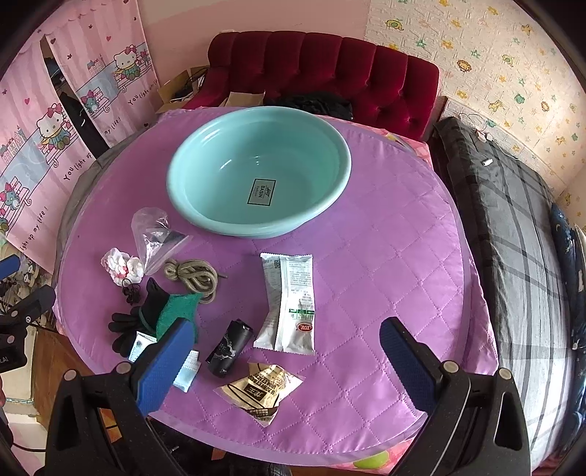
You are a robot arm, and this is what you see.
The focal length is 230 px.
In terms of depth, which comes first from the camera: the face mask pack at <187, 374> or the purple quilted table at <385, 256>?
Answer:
The face mask pack
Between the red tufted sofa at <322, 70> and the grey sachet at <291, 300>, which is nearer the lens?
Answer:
The grey sachet
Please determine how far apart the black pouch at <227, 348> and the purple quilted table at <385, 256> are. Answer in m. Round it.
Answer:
~0.26 metres
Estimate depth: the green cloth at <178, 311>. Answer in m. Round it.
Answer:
~0.26 metres
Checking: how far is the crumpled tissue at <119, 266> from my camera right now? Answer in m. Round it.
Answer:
~0.28 metres
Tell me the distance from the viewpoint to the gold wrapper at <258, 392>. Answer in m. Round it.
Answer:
~0.22 metres
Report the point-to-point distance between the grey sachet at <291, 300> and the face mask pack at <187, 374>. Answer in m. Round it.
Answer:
~0.18 metres
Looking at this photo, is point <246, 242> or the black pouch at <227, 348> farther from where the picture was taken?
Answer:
Point <246, 242>
